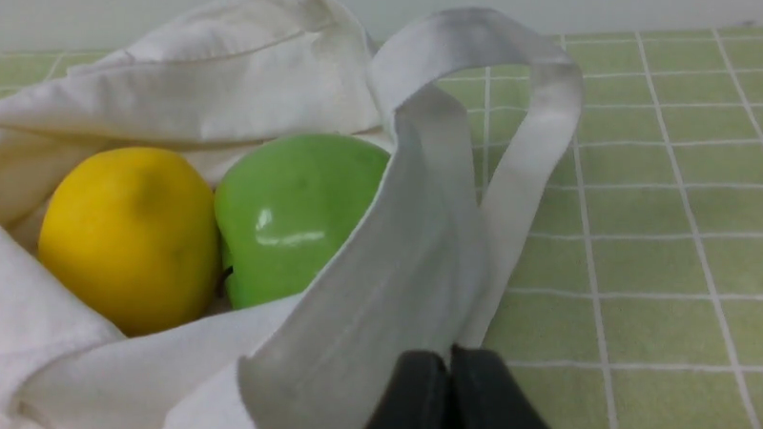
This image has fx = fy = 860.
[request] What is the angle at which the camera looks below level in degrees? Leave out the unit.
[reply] 36
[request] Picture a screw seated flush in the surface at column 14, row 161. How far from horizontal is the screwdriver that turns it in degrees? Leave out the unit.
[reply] 3
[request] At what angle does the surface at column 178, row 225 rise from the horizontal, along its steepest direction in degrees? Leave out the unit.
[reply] 65
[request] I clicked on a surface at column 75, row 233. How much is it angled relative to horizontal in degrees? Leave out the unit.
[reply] 49
